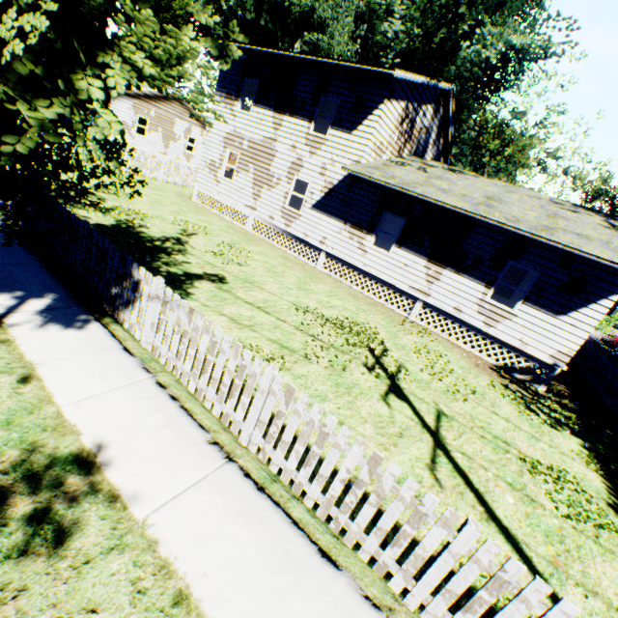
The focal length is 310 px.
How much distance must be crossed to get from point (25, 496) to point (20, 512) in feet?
0.46

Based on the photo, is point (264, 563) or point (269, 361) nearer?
point (264, 563)

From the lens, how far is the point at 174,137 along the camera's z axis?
2944 cm

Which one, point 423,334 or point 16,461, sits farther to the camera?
point 423,334

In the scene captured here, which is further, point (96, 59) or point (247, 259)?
point (247, 259)

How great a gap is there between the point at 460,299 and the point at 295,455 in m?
10.3

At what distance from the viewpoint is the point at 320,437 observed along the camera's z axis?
3.49 m

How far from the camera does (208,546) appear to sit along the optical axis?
9.62ft

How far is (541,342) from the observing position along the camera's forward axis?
10.6 metres

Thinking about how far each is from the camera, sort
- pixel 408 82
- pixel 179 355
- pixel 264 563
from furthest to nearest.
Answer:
pixel 408 82 → pixel 179 355 → pixel 264 563

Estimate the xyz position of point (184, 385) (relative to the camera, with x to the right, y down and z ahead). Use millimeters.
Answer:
(-1942, 1201, 4836)

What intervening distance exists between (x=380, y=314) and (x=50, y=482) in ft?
35.2

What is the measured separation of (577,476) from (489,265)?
22.7 ft

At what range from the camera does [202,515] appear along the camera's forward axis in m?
3.16

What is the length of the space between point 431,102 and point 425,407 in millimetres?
15821

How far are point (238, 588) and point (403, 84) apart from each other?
1619 cm

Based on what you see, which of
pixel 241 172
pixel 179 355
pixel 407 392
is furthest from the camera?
pixel 241 172

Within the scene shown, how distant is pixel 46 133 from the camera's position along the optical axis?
2.11m

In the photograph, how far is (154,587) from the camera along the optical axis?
8.29ft

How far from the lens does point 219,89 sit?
17.0m

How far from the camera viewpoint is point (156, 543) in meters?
2.81

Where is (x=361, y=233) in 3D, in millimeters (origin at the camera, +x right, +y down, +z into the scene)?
(2317, -3337, 13602)

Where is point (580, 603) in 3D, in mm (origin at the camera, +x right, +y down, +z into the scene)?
(3455, 3750, 3928)
